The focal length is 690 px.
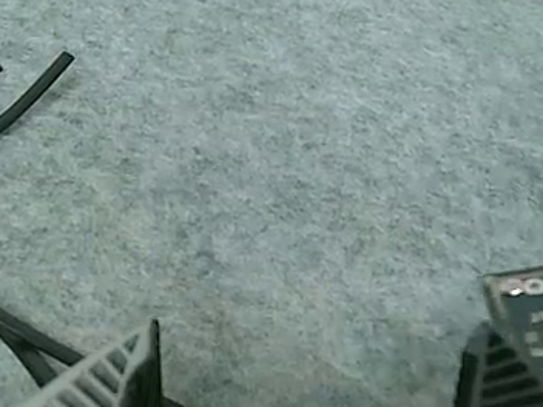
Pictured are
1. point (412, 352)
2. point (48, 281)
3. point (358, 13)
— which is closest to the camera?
point (48, 281)

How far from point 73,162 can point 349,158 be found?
98 mm

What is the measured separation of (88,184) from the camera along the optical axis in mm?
211

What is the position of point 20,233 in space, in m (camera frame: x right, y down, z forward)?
(-0.071, 0.008, 0.193)

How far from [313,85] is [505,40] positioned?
114 mm

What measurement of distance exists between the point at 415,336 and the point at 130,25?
0.497ft

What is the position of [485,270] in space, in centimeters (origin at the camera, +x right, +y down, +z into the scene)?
(7.2, 2.3, 24.0)

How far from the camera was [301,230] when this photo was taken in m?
0.225

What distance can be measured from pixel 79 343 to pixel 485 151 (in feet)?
0.574

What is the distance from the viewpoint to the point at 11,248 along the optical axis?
0.621ft

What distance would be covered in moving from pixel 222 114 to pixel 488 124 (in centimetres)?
11.3

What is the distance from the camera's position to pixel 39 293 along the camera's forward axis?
184 mm

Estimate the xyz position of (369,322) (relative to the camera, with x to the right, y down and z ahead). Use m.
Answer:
(0.030, 0.036, 0.212)

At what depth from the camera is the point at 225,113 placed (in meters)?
0.247

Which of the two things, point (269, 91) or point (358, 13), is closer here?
point (269, 91)

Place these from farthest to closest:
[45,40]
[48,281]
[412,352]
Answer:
[45,40] > [412,352] > [48,281]

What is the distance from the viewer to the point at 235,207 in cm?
22.3

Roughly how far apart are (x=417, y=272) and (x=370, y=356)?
0.126ft

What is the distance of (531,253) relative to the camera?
0.251 meters

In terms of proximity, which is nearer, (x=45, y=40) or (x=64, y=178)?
(x=64, y=178)

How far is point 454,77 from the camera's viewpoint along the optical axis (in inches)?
11.86

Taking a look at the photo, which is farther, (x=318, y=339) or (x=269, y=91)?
(x=269, y=91)

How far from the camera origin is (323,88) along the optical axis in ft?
0.890
